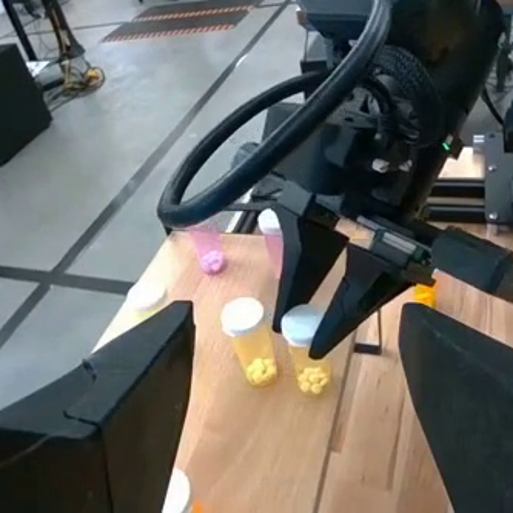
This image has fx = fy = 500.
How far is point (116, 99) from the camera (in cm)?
337.5
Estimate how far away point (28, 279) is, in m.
2.074
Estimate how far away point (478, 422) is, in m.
0.078
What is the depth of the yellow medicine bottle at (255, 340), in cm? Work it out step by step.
Real size: about 2.4 cm
Edges: (233, 348), (270, 335)
Size in the image = sqrt((270 - 233)^2 + (348 - 335)^2) = 39 px
Depth = focal length * real size / size in the image = 500 * 2.4 / 39 = 30.8 cm
